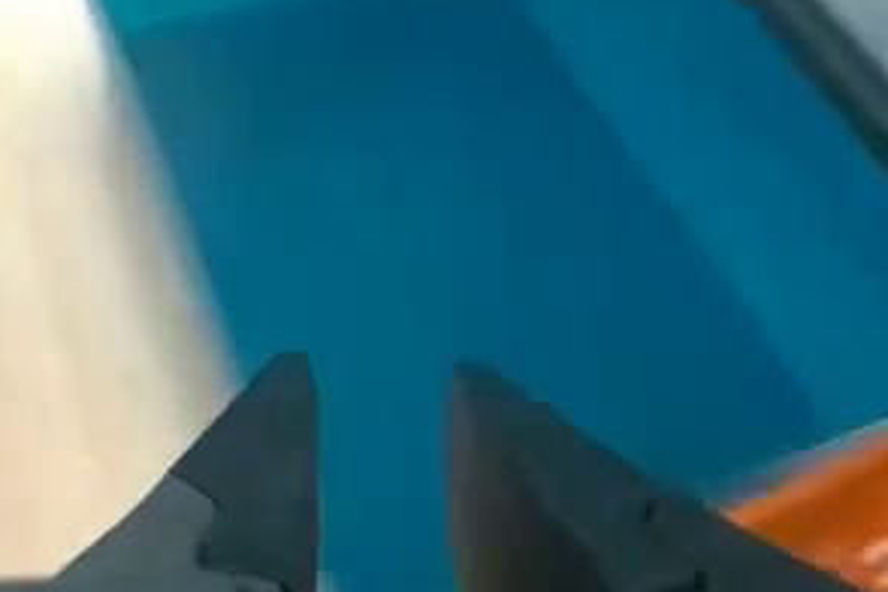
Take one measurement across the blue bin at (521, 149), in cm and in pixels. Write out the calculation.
True span ≈ 18.7 cm
Opposite edges: (202, 272), (773, 40)
Span in pixels = √((773 - 202)² + (272 - 40)²) = 616 px
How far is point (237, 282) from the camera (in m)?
0.311
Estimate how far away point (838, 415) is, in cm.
28.3
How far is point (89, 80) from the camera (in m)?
0.356
